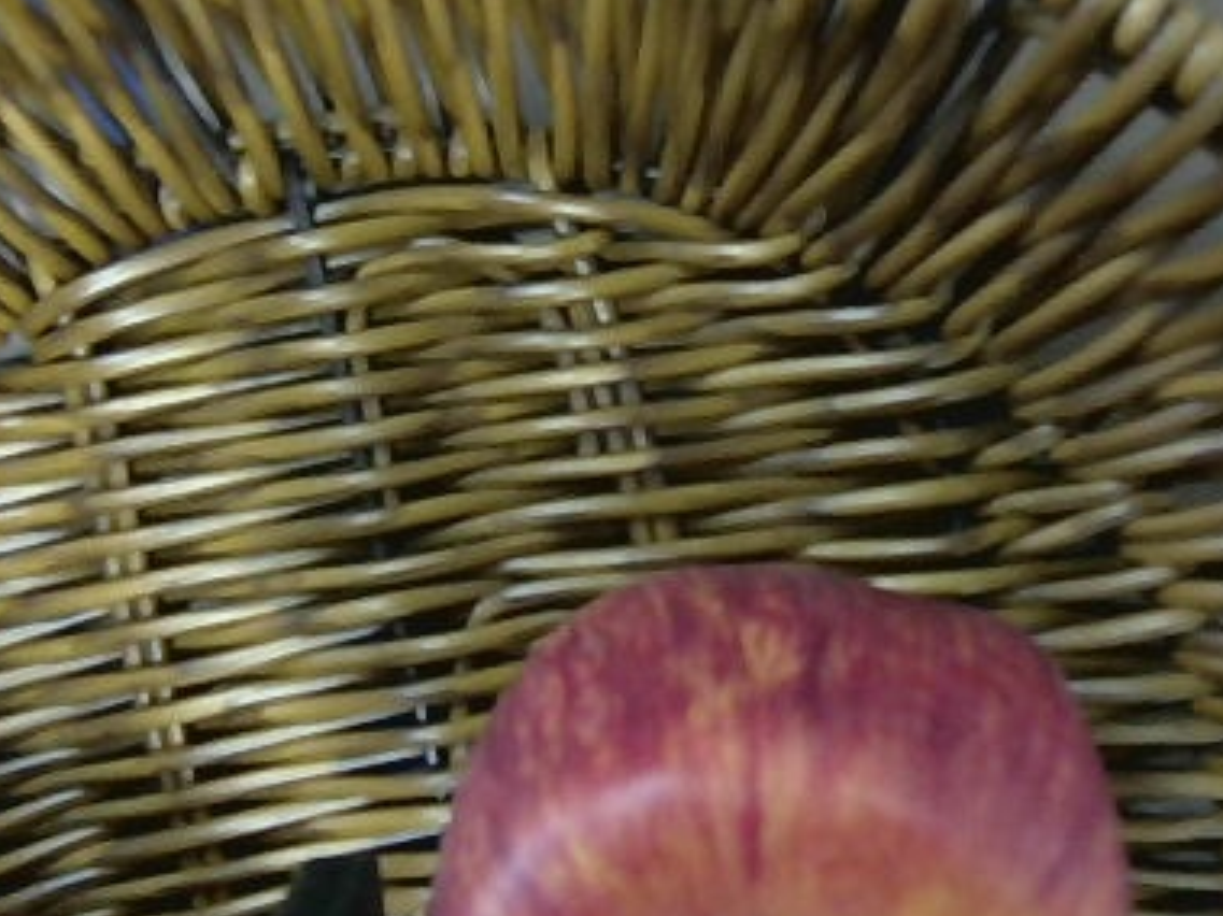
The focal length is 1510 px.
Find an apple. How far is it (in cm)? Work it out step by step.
Location: (782, 907)
Endpoints: (440, 874), (1127, 874)
Span in the image = 1127 − 440 = 687 px
Physical span ≈ 5.9 cm
Depth = focal length × physical span / span in the image = 1510 × 5.9 / 687 = 13.0 cm
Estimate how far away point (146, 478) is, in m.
0.185
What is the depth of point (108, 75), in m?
0.166
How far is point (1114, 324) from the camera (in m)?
0.163
